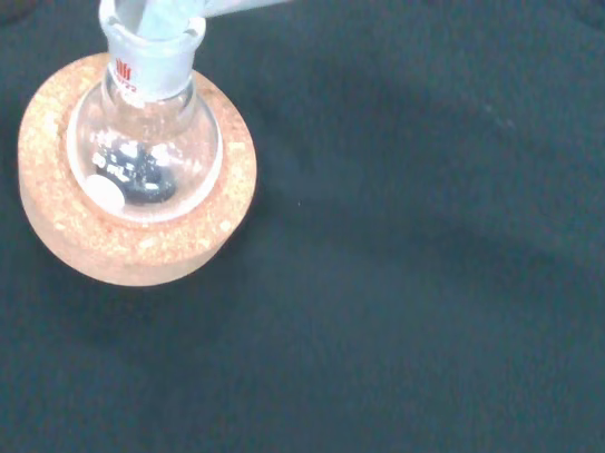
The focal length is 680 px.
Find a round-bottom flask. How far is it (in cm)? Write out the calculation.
Pixel: (145, 150)
Opposite edges: (84, 96), (220, 132)
Apparent size = √((220 − 84)² + (132 − 96)²) = 141 px
Real size ≈ 4.4 cm
Depth = focal length × real size ÷ apparent size = 680 × 4.4 ÷ 141 = 21.2 cm
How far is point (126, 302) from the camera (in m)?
0.241
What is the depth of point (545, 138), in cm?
33.3
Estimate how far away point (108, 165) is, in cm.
21.4
